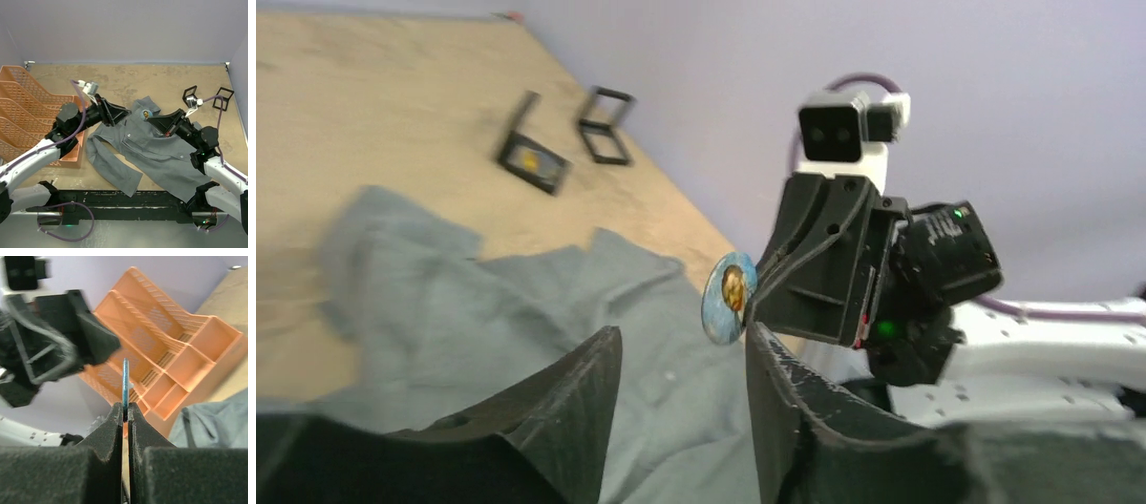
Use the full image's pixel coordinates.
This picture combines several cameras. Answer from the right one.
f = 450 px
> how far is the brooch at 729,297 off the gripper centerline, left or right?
Right: 1.8 centimetres.
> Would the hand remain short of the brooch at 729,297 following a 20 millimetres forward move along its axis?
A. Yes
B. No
A
